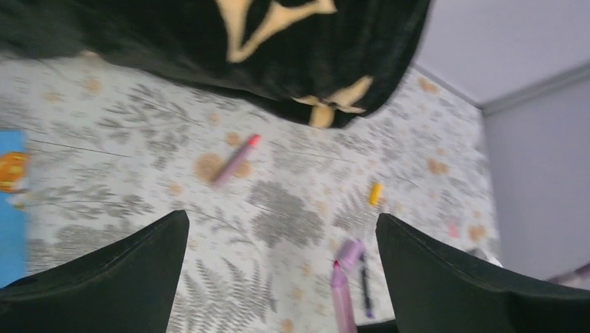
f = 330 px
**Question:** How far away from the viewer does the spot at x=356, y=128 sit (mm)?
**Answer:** 589 mm.

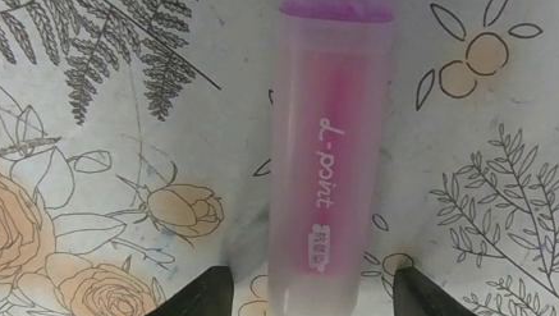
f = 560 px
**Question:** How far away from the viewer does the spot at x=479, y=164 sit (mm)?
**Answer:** 131 mm.

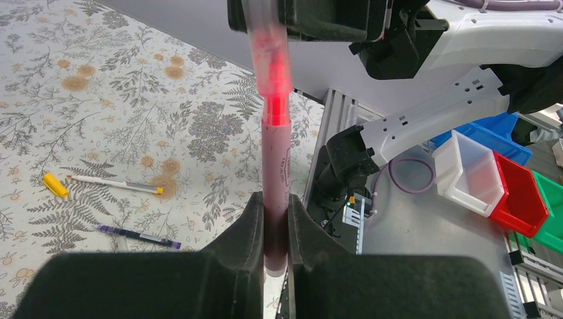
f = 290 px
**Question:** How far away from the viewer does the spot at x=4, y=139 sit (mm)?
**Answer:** 422 mm.

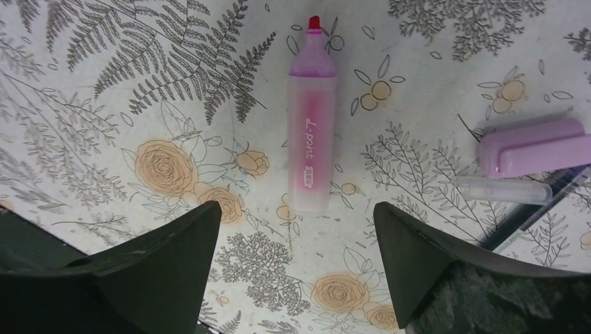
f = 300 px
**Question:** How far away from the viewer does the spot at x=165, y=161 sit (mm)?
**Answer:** 184 mm.

